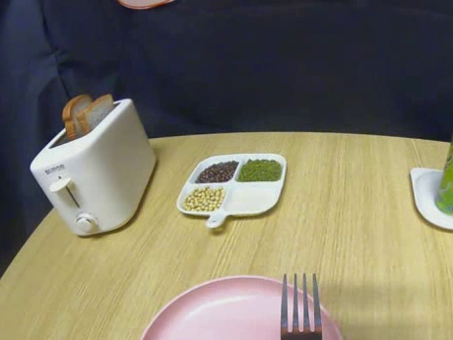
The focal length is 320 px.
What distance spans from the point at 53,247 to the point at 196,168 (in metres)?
0.288

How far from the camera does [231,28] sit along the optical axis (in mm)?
637

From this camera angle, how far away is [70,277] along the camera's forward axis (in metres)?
0.407

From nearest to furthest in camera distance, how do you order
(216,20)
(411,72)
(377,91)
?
1. (411,72)
2. (377,91)
3. (216,20)

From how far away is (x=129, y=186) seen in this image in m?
0.480

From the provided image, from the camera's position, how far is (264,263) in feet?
1.154

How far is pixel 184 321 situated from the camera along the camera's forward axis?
0.959ft

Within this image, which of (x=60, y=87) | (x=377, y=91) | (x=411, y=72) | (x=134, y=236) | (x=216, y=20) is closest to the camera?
(x=134, y=236)

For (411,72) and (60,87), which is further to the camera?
(60,87)

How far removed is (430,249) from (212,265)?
0.264 metres

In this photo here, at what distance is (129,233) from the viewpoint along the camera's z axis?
461mm

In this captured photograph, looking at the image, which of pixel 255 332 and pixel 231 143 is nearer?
pixel 255 332

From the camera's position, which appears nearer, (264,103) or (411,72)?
(411,72)

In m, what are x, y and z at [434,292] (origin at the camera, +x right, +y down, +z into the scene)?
(0.213, 0.135, 0.257)

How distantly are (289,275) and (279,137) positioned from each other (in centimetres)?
37.0

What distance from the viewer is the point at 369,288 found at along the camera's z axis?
286 mm

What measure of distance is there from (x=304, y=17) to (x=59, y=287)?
0.666 m

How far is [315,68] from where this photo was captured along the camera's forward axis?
621 mm

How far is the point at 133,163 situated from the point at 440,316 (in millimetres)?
485

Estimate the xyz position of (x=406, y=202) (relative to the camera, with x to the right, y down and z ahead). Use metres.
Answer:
(0.244, 0.041, 0.393)

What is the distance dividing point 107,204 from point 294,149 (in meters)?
0.335

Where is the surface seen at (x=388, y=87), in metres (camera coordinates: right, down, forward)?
(0.303, -0.210, 0.575)

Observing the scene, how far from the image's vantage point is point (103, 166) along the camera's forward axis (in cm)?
42.4
